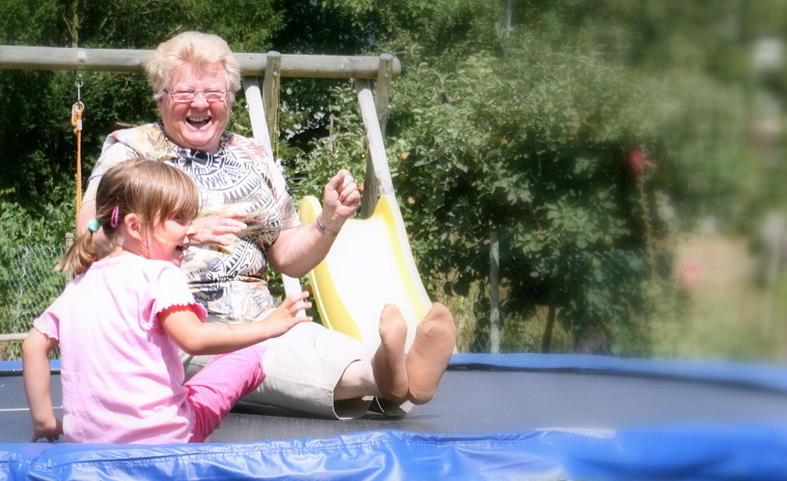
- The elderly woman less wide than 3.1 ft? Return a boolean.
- true
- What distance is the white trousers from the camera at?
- approximately 9.6 ft
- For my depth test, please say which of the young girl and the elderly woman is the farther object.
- the elderly woman
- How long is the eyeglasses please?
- approximately 0.5 ft
